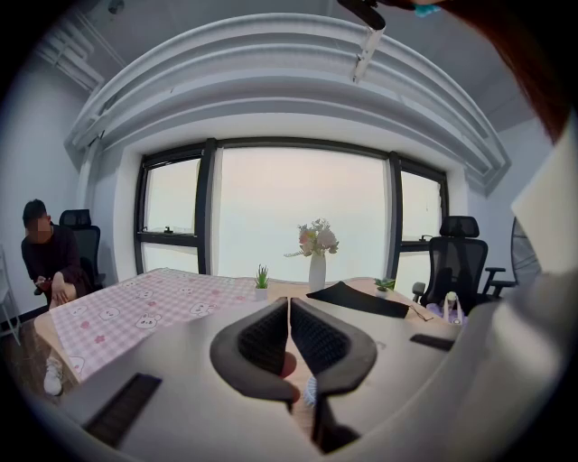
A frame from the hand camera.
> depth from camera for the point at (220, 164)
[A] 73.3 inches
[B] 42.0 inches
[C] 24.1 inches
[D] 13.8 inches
B
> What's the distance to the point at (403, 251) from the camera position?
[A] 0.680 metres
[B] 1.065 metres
B
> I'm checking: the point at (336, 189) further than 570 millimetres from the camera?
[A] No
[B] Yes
B
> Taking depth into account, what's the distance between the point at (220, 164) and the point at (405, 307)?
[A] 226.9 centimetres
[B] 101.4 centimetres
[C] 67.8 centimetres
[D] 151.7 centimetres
D
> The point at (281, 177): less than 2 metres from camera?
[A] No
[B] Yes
B
